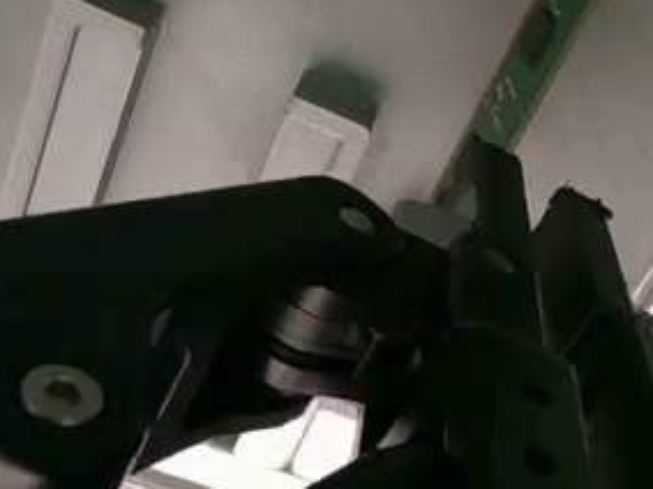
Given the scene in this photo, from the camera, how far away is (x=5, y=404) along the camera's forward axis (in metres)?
0.074

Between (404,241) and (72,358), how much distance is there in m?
0.050

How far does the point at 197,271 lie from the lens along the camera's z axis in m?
0.096

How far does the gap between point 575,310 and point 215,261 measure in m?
0.057

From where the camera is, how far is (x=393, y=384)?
114mm

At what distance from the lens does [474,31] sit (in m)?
0.185

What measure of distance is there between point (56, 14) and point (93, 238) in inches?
4.07

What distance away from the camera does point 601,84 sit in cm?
18.7

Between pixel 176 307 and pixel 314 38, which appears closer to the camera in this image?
pixel 176 307

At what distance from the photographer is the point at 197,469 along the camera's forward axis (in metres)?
0.260

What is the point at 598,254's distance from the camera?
0.449 ft

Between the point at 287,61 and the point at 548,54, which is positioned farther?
the point at 287,61

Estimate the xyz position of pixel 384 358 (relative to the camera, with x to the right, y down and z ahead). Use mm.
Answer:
(7, 14, 115)

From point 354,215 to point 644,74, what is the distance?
98 mm

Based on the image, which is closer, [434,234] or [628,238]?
[434,234]

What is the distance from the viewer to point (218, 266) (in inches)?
3.84

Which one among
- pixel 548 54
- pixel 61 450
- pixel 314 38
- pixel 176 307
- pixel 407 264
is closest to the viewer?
pixel 61 450

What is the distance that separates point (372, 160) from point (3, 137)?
0.080 metres

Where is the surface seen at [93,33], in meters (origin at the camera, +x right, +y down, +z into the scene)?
(-0.044, -0.041, 0.185)

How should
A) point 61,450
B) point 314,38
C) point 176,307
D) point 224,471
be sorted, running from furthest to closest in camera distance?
point 224,471, point 314,38, point 176,307, point 61,450

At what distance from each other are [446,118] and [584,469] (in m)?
0.121

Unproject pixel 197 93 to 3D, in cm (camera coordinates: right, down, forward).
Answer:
(-2.6, -3.2, 19.9)

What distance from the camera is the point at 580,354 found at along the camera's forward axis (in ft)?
0.409
